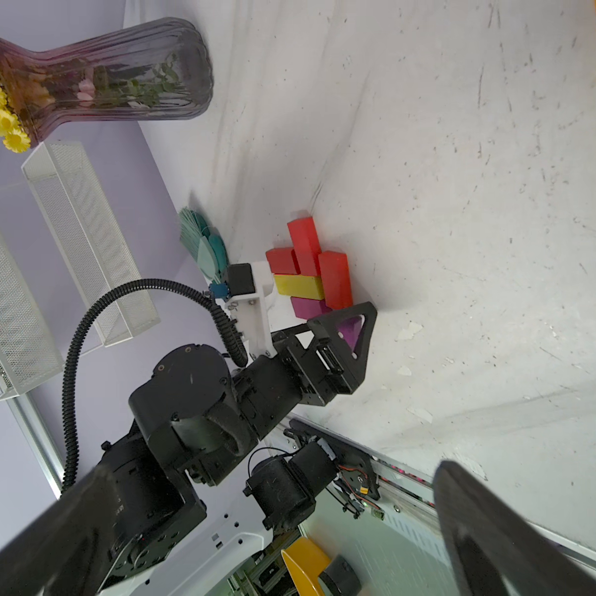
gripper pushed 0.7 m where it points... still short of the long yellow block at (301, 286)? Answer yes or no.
no
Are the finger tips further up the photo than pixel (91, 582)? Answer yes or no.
yes
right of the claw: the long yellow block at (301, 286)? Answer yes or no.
yes
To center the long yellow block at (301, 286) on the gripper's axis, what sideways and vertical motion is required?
right by 0.035 m / down by 0.090 m
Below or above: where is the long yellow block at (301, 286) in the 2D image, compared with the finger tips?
above
